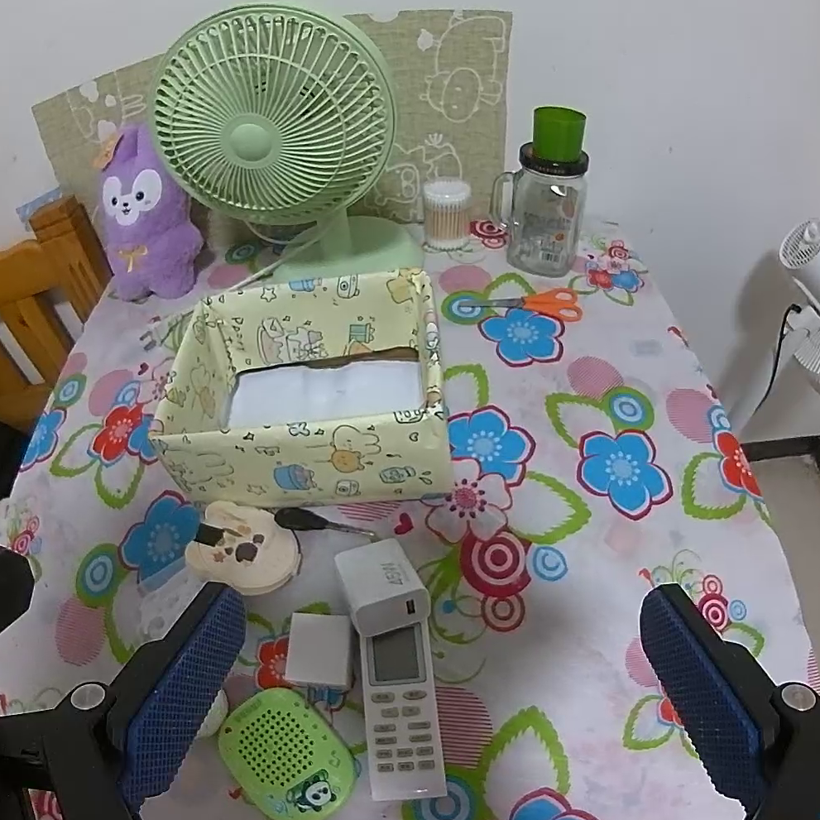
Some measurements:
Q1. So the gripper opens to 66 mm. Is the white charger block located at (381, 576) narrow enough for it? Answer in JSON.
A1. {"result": true}

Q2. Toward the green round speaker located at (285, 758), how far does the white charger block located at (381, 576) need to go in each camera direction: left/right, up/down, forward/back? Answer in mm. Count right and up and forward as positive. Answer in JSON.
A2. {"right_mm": -60, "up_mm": -113, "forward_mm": -40}

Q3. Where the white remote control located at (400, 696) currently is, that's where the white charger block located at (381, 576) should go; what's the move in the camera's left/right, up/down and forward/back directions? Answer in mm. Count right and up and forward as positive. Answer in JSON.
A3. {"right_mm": 12, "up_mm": -70, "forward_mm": -23}

